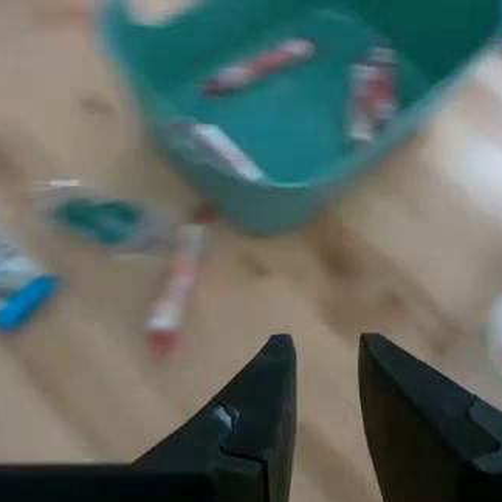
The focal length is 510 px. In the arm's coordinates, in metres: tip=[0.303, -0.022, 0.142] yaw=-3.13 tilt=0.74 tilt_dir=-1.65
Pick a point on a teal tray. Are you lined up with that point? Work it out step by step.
Teal tray: pixel (281, 116)
Going straight down, the gripper lands at: (285, 424)
Gap right in the image ~ -0.004 m
Gap up in the image ~ 0.189 m
Image right, in the arm's axes = (cos(yaw), sin(yaw)) = (cos(-3.13), sin(-3.13)) = (-1.000, -0.012)
Image up, in the arm's axes = (-sin(yaw), cos(yaw)) = (0.012, -1.000)
Move = gap right * image right + gap up * image up = -0.004 * (-1.000, -0.012) + 0.189 * (0.012, -1.000) = (0.006, -0.189) m
Goal = tip + move = (0.303, -0.022) + (0.006, -0.189) = (0.309, -0.211) m
Length of the move = sqrt(0.006**2 + (-0.189)**2) = 0.189 m
Lined up (within 0.02 m)? 0.189 >= 0.02, so no
